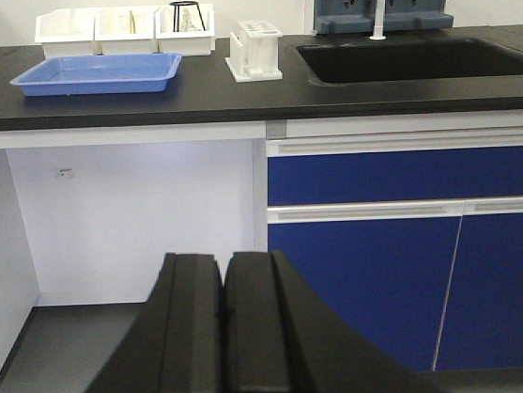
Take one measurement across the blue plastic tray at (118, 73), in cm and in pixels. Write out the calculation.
True size: about 33.2 cm
Endpoints: (16, 77), (175, 71)
Apparent size = sqrt((175 - 16)^2 + (77 - 71)^2) = 159 px
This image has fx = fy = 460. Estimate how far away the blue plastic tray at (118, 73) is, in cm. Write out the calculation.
Distance = focal length * true size / apparent size = 460 * 33.2 / 159 = 96.1 cm
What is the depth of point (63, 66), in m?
1.136
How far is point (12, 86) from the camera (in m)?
1.023
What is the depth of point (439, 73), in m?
1.337
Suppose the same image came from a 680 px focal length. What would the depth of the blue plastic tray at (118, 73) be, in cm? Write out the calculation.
Distance = focal length * true size / apparent size = 680 * 33.2 / 159 = 142.0 cm
